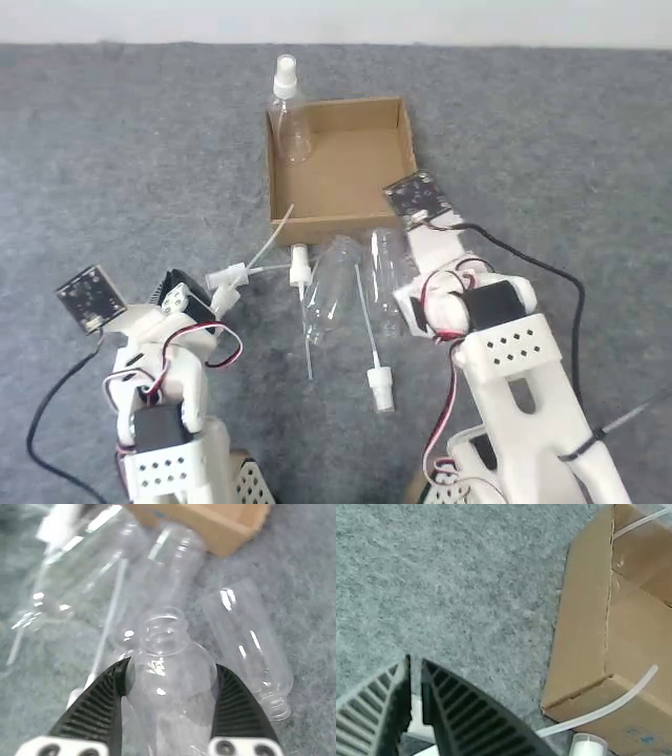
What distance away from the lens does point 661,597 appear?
1.409ft

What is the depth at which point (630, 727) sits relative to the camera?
0.27m

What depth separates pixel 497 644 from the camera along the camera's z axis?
301 mm

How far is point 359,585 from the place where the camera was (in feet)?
0.85
